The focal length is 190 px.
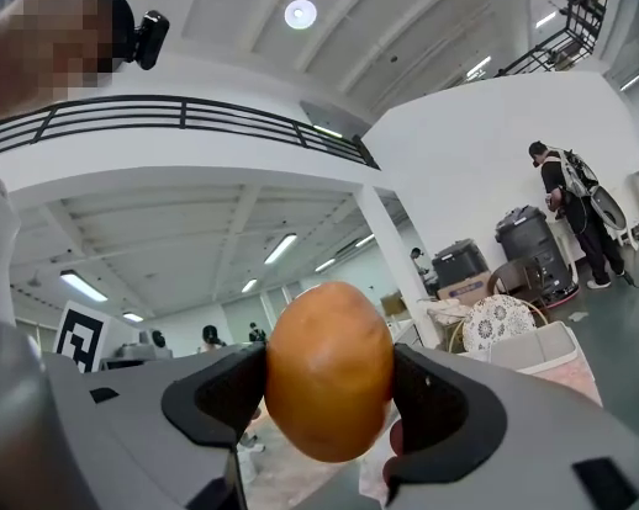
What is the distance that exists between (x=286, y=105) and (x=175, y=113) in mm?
2066

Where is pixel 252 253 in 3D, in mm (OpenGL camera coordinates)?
(-1337, 37, -3582)

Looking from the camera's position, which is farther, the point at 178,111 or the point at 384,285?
the point at 384,285

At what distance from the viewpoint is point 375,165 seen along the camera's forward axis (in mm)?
3202

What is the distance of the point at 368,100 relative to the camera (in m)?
4.655

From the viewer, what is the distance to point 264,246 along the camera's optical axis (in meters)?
3.567

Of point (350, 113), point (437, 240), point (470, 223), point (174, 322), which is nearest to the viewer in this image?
point (470, 223)

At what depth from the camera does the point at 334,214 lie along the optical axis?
3412mm

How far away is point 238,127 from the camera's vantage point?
1754 millimetres

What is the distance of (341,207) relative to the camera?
3274mm

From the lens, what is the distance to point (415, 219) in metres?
2.721

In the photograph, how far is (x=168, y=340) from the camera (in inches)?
164.86

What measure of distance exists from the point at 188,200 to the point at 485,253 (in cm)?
360.0

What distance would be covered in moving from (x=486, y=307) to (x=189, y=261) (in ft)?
12.066

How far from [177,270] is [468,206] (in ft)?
15.243

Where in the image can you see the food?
[328,372]

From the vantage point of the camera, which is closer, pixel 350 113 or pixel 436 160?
pixel 436 160

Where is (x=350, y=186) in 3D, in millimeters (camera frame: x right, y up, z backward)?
(402, 878, -2284)
